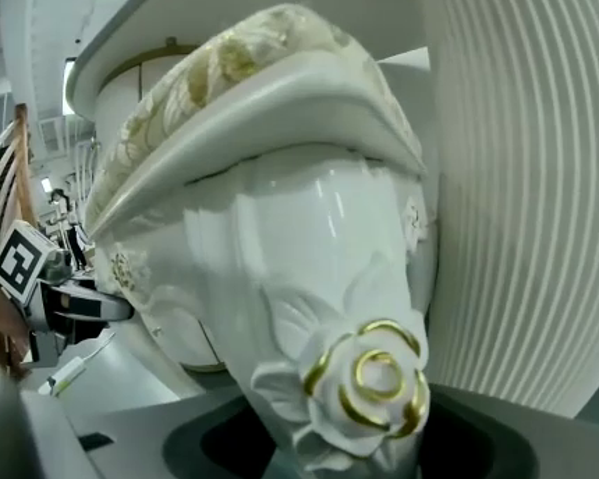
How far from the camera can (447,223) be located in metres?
0.195

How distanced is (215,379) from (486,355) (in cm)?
59.1

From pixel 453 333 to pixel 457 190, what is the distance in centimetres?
16.8

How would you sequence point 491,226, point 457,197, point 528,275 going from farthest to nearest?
point 457,197, point 491,226, point 528,275

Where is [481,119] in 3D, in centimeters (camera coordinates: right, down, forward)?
(15.0, -11.6, 13.5)

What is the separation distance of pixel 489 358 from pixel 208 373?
62.4 centimetres

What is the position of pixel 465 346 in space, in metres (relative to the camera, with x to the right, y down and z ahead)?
(0.188, 0.117, 0.171)

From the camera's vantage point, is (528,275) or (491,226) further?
(491,226)

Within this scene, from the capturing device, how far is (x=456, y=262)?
188mm

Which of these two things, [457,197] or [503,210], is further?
[457,197]

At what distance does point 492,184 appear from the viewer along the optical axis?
0.449 feet

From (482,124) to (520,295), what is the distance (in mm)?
157

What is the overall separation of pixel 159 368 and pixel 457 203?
832mm

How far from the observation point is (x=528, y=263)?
0.110 metres

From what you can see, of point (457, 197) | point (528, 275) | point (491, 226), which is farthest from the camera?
point (457, 197)

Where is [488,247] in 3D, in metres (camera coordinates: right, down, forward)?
(0.172, 0.000, 0.147)

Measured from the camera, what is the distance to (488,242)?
0.147 m

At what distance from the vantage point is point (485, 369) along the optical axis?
14.3 centimetres

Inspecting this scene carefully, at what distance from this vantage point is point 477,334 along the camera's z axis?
0.517 feet

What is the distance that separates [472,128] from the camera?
14.7 centimetres

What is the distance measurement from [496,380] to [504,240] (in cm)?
15.6

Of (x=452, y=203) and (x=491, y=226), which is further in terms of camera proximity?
(x=452, y=203)

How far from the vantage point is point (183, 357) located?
498 millimetres
